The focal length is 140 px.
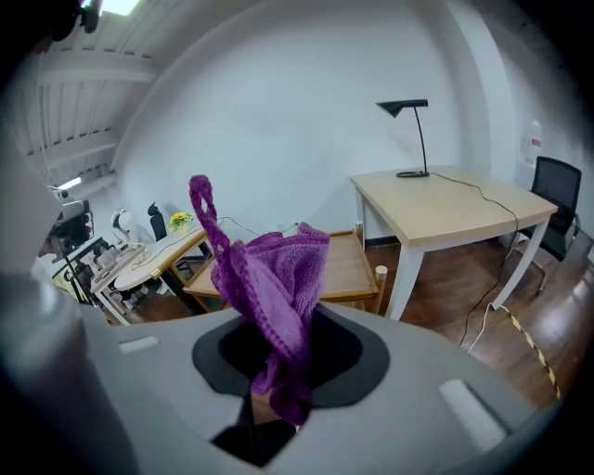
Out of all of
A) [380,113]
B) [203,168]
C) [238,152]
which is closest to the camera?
[380,113]

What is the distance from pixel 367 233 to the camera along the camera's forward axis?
1.26 m

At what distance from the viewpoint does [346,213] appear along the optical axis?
1.23 metres

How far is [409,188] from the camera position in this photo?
507 millimetres

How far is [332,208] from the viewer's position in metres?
1.23

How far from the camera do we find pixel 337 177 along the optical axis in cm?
108.9

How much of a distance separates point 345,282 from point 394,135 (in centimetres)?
117.5

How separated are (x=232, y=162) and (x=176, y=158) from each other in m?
0.90

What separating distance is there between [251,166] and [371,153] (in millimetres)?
1046

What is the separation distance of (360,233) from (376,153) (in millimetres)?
871

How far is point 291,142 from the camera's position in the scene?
1.02 metres

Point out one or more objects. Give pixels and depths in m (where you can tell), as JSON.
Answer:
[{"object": "black lamp", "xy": [397, 106]}, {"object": "cloth", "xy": [274, 284]}, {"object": "shelf", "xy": [349, 263], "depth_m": 0.371}]

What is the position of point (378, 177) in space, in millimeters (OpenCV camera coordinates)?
(524, -360, 805)

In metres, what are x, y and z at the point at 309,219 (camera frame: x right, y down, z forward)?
(0.112, -0.128, 1.337)

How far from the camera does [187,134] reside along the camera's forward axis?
111.2cm

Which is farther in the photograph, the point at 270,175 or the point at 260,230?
the point at 260,230

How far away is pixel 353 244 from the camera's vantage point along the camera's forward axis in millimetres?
440

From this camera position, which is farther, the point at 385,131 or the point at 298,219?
the point at 298,219
